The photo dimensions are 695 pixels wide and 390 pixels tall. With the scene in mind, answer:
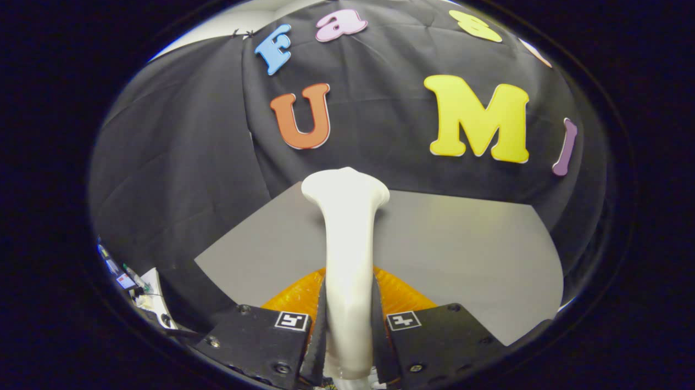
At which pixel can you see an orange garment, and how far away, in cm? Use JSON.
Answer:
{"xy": [402, 295], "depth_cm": 8.6}

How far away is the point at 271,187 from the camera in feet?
2.819

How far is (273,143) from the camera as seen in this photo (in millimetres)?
712

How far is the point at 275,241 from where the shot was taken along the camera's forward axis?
9.25 inches

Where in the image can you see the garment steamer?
[348,260]

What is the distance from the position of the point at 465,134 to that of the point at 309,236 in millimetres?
529

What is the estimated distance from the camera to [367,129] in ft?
1.835

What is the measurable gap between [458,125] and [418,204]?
1.147 ft

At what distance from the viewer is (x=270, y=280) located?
0.171 meters

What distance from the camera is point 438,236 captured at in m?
0.216

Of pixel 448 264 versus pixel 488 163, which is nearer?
pixel 448 264

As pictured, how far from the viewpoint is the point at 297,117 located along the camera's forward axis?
0.628 meters

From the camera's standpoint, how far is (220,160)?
62.4 cm

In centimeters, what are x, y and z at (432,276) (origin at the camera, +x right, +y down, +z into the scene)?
(9.2, 10.2, 15.8)

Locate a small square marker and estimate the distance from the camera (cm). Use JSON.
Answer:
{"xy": [293, 320], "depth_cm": 5.7}

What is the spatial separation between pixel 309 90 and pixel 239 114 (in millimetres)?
388

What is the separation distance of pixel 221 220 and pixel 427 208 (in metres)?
0.830

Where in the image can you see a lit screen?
(124, 281)

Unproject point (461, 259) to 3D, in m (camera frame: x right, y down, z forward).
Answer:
(0.139, 0.090, 0.169)

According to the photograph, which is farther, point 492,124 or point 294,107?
point 294,107

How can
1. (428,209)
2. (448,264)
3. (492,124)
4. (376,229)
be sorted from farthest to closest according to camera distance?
(492,124) > (428,209) > (376,229) > (448,264)
